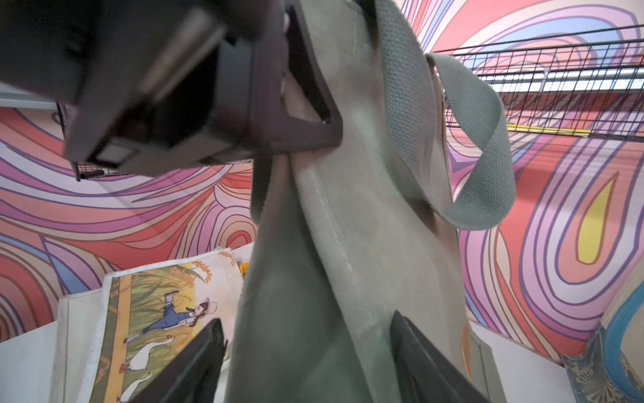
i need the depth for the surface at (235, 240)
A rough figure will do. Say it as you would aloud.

thirty inches

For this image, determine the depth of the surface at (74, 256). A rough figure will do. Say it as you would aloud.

eighteen inches

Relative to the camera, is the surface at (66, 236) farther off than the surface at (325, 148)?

yes

